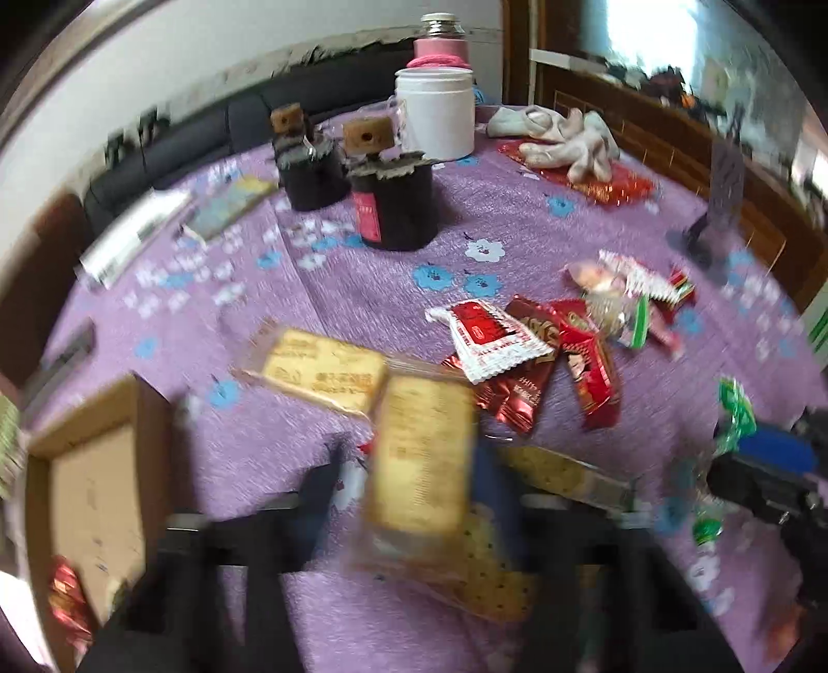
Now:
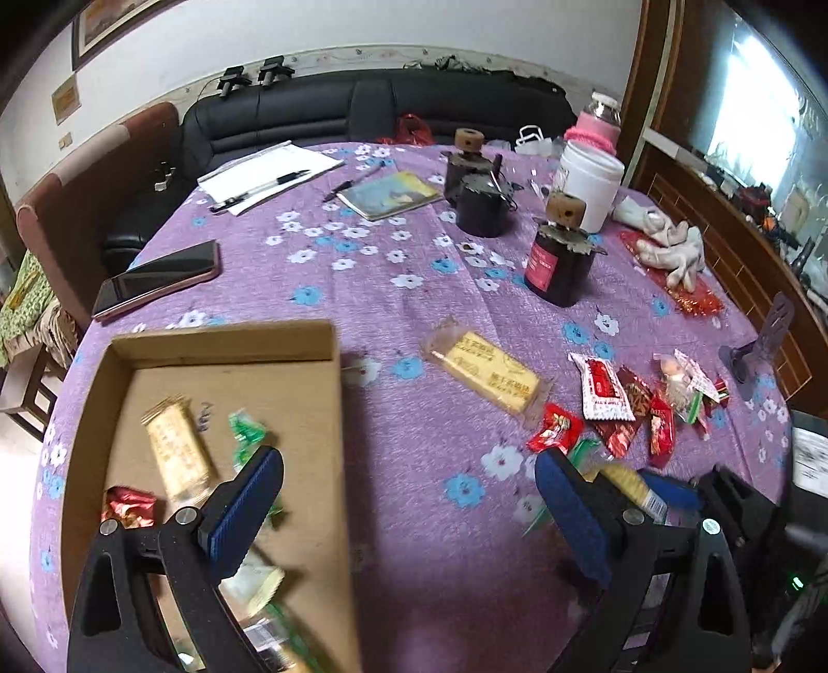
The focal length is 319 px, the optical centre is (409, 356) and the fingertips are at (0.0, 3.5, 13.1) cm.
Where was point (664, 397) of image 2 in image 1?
[584, 321]
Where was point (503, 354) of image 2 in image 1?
[330, 342]
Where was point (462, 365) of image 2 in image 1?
[280, 376]
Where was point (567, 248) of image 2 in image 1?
[379, 178]
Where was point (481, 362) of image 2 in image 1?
[303, 364]
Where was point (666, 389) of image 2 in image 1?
[586, 308]
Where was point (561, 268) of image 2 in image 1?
[390, 206]
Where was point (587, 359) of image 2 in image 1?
[451, 305]
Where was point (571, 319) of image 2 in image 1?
[425, 262]
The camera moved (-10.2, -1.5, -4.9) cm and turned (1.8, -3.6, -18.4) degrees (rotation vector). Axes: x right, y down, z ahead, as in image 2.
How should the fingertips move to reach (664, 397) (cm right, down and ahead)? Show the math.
In image 1: (584, 321)
Lens distortion: too large to triangulate
Estimated depth ≈ 18.6 cm
Right of the camera ≈ 19.8 cm
Down from the camera ≈ 3.1 cm
Offset = (right, down, depth) − fingertips = (19.8, 3.1, 18.6) − (0.0, 3.5, 13.1) = (19.8, -0.4, 5.5) cm
Would closing now pinch that exact spot? no
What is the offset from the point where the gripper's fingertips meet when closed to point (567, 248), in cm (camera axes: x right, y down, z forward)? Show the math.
In image 1: (379, 178)
Lens distortion: too large to triangulate
Estimated depth ≈ 22.5 cm
Right of the camera ≈ 12.9 cm
Down from the camera ≈ -8.8 cm
Offset = (right, down, depth) − fingertips = (12.9, -8.8, 22.5) − (0.0, 3.5, 13.1) = (12.9, -12.3, 9.4) cm
Would closing now pinch that exact spot? no
